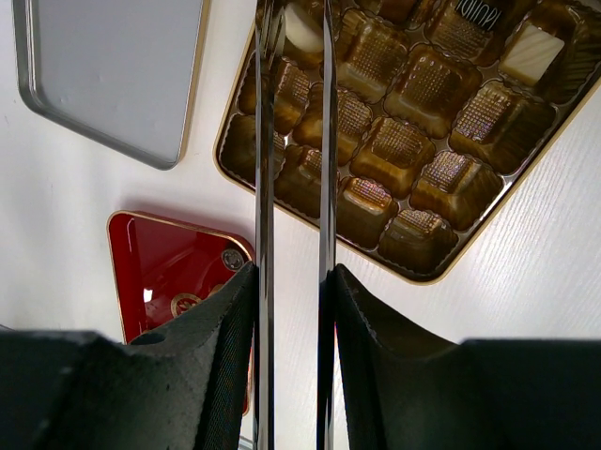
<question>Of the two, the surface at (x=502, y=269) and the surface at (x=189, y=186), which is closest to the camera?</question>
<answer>surface at (x=502, y=269)</answer>
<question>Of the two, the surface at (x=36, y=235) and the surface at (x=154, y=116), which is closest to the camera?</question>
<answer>surface at (x=154, y=116)</answer>
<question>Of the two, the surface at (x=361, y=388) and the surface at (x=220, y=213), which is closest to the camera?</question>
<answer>surface at (x=361, y=388)</answer>
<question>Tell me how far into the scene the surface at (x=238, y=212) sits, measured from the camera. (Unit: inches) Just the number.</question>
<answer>13.4</answer>
